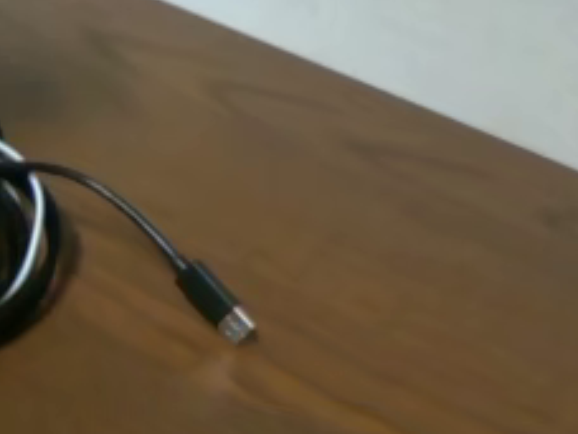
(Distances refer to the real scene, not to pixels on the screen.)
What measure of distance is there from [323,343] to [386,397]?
0.039 metres

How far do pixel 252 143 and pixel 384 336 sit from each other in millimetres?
173

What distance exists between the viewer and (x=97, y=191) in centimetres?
42.2

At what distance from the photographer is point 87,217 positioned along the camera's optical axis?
412 mm

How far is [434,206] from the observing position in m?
0.501

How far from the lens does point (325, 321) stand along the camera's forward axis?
388 mm

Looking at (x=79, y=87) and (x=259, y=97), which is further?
(x=259, y=97)

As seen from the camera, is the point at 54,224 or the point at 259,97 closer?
the point at 54,224

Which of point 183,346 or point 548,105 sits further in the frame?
point 548,105

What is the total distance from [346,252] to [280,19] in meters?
0.266

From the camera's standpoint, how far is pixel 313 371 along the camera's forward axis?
35.7 cm

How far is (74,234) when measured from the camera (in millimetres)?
398

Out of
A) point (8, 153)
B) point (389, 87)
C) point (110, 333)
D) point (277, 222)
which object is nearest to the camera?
point (110, 333)

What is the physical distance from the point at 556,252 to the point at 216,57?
0.278 meters

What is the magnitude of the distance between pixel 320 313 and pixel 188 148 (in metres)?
0.147

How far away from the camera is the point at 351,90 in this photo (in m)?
0.612

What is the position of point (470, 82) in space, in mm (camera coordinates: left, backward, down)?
(-136, -601, -100)

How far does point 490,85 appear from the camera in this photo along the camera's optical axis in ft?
1.954

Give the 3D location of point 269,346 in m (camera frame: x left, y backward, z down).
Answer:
(0.007, -0.364, 0.056)

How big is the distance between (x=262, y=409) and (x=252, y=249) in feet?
0.349

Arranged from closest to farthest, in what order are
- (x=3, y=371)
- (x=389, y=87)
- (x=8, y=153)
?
(x=3, y=371) < (x=8, y=153) < (x=389, y=87)

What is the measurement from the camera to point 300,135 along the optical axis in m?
0.535

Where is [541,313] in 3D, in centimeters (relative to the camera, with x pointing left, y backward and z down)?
(-13.6, -43.1, 5.2)
